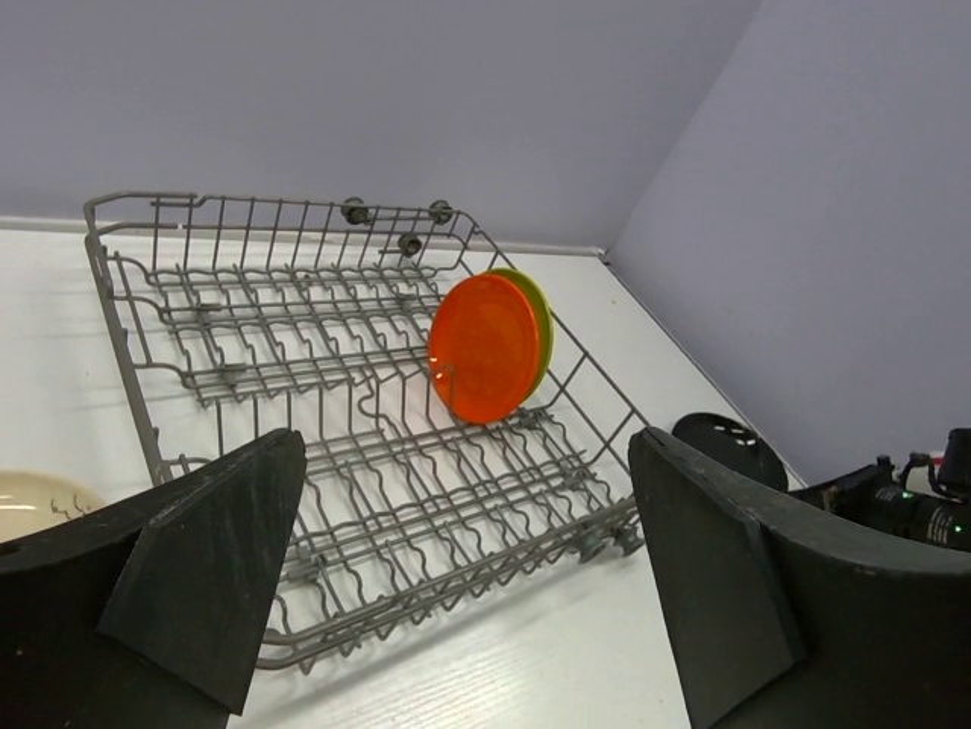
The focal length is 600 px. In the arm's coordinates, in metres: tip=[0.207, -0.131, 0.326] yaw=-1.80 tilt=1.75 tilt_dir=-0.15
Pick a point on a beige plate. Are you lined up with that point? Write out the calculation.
Beige plate: at (38, 501)
Where the gripper would land if lowered vertically: below the image
Error right in the image ≈ -0.201 m
Error up in the image ≈ 0.143 m
Image right, in the arm's axes = (cos(yaw), sin(yaw)) = (cos(-1.80), sin(-1.80)) = (-0.227, -0.974)
Image up, in the arm's axes = (-sin(yaw), cos(yaw)) = (0.974, -0.227)
Move = error right · image right + error up · image up = -0.201 · (-0.227, -0.974) + 0.143 · (0.974, -0.227) = (0.185, 0.163) m
Target = tip + move = (0.207, -0.131) + (0.185, 0.163) = (0.392, 0.032) m
Distance to move = √(0.185² + 0.163²) = 0.247 m
Lined up (within 0.02 m)? 0.247 ≥ 0.02, so no
